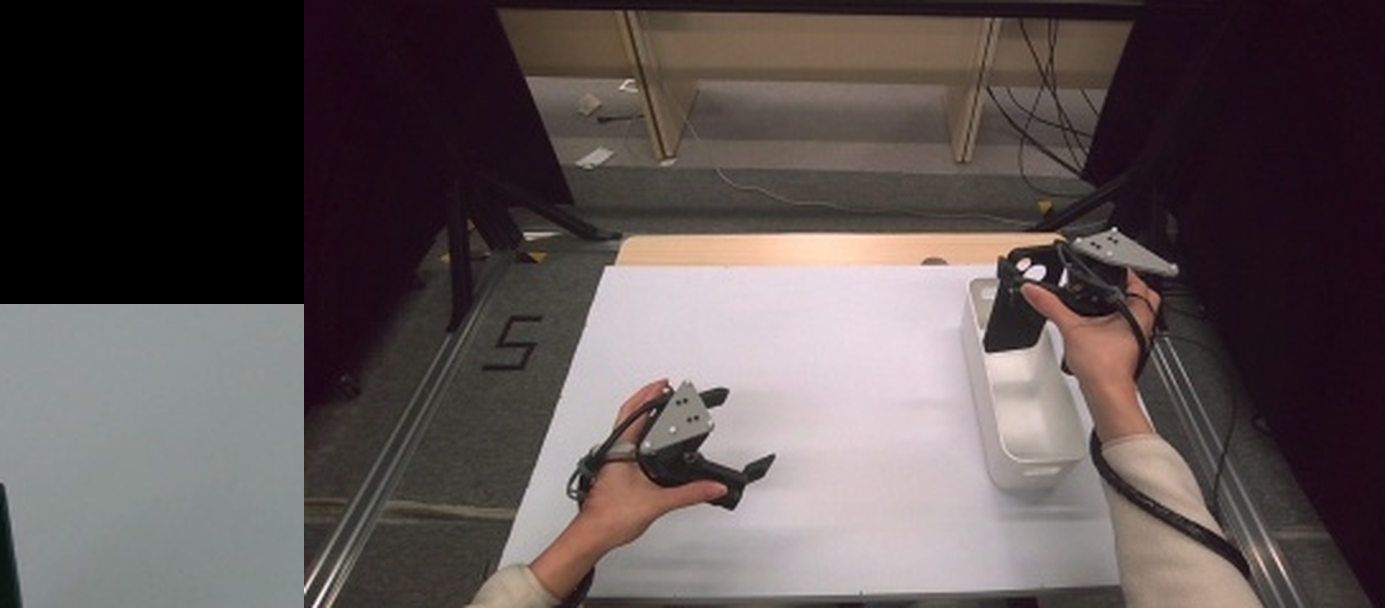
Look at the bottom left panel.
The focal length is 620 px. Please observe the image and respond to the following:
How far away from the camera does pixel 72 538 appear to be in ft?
0.800

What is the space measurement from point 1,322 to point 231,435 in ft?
0.556

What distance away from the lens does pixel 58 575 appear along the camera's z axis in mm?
232

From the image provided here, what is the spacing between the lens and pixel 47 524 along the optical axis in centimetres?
25.1

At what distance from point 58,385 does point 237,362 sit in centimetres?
8.9

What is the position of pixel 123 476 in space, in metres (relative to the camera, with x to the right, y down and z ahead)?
(-0.010, 0.008, 0.263)

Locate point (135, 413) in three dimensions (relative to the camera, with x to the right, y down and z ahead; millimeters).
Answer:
(-6, -20, 291)

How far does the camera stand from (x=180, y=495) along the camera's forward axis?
24.8 centimetres

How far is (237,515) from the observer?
0.772ft

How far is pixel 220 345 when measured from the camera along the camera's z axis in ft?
1.046

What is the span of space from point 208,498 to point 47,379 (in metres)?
0.120

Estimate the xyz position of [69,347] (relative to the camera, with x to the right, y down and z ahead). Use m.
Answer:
(-0.041, -0.057, 0.340)

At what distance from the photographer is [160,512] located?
244mm

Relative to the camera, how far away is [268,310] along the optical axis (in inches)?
13.18

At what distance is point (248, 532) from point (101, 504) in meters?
0.062

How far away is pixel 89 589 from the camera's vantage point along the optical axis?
0.738 feet
